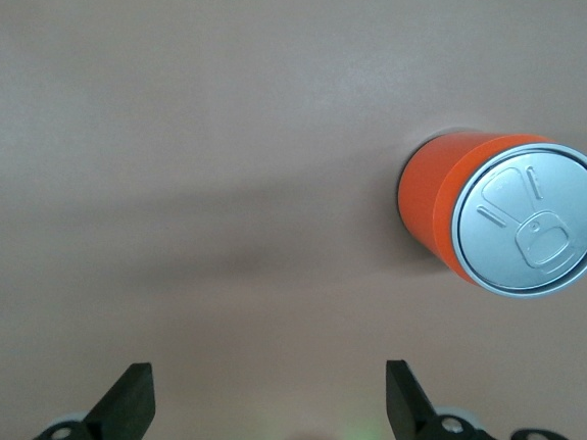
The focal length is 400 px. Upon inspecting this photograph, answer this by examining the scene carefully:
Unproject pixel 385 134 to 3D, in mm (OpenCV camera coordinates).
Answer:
(135, -126, 582)

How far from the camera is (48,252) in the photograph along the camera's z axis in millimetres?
639

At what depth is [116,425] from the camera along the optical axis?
0.120 metres

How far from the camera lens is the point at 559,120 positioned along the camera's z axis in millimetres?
570

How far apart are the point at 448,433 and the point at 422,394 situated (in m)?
0.021

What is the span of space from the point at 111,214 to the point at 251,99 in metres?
0.284

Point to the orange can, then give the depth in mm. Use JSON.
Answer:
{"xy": [502, 216], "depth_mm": 401}

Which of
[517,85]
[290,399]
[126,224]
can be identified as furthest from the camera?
[290,399]

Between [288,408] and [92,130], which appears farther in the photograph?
[288,408]

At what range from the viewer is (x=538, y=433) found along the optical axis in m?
0.094

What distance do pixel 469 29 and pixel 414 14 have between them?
0.258 feet

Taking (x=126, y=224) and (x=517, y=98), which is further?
(x=126, y=224)

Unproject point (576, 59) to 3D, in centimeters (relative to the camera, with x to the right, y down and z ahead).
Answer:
(39.9, -22.6, 55.0)

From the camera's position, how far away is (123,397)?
125 mm

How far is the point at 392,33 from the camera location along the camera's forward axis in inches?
21.65

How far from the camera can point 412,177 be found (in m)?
0.535

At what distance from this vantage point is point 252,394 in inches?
27.22

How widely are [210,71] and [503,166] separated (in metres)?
0.407
